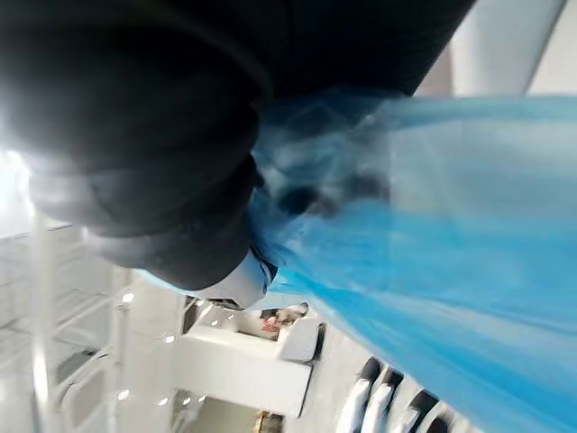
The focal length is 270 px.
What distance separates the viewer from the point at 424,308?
0.093 meters

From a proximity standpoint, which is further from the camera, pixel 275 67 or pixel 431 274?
pixel 431 274

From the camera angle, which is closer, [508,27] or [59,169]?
[59,169]

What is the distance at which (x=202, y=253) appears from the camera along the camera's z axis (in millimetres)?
69

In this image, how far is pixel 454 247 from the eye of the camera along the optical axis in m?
0.082

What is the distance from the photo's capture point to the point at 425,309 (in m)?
0.093

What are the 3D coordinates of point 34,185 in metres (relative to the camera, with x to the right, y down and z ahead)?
(-0.046, -0.008, 0.051)

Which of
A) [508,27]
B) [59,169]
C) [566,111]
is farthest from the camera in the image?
[508,27]

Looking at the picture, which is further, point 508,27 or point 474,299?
point 508,27

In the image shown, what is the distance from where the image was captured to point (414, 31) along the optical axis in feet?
0.224

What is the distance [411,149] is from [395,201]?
1.6 centimetres

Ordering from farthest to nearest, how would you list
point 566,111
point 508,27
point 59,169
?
point 508,27 → point 566,111 → point 59,169

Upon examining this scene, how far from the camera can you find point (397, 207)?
85 mm

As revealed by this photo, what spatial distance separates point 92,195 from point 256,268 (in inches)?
2.29

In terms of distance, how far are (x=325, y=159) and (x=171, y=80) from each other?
57 millimetres

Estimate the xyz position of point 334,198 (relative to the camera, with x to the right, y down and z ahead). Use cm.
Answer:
(1.8, -0.9, 8.9)

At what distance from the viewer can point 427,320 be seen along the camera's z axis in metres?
0.094

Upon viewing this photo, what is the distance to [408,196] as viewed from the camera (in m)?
0.084

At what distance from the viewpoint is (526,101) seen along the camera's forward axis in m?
0.079

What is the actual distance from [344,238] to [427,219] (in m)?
0.026

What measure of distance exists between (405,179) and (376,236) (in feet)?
0.066

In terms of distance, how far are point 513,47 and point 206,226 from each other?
0.886m

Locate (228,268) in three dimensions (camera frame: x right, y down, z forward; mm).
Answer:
(-16, 13, 82)
